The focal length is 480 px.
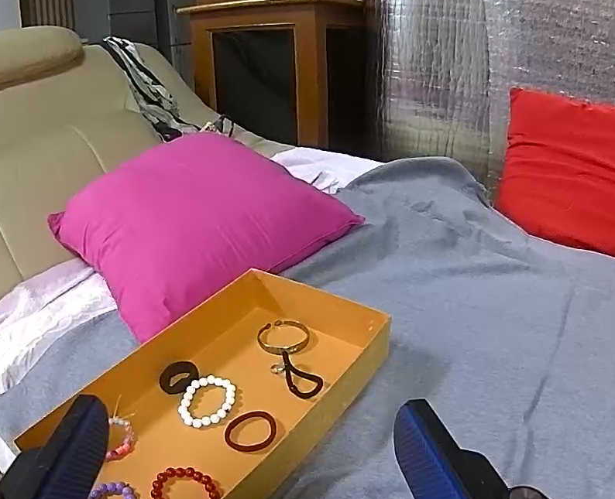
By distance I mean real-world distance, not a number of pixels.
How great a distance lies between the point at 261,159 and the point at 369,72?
2.089ft

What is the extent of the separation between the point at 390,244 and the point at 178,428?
479 mm

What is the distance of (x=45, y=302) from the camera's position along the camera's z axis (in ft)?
2.155

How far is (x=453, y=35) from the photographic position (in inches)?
43.05

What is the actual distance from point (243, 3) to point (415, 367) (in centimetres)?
98.2

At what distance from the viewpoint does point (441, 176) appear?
0.913 metres

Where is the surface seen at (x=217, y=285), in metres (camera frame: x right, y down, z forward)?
(-0.114, 0.045, 0.594)

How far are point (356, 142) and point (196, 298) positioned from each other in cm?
88.5

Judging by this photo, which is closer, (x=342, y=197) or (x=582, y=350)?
(x=582, y=350)

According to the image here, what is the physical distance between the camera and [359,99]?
128.9 cm

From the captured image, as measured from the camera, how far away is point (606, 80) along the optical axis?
0.935 metres

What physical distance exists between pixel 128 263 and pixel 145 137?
47.7 cm

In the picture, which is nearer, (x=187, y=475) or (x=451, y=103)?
(x=187, y=475)

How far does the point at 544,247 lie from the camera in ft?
2.735

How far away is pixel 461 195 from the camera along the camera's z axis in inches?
35.05

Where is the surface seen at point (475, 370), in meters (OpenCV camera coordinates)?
(0.197, 0.137, 0.517)

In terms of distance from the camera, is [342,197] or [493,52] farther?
[493,52]

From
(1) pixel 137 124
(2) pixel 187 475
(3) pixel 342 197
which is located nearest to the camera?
(2) pixel 187 475

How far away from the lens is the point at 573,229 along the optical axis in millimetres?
893

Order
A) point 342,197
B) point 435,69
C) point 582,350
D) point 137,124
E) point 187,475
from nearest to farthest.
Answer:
point 187,475 < point 582,350 < point 342,197 < point 137,124 < point 435,69

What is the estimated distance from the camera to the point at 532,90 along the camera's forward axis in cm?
105.0

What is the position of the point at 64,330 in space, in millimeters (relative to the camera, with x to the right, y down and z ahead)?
(-327, 109, 580)

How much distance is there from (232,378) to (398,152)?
0.979m
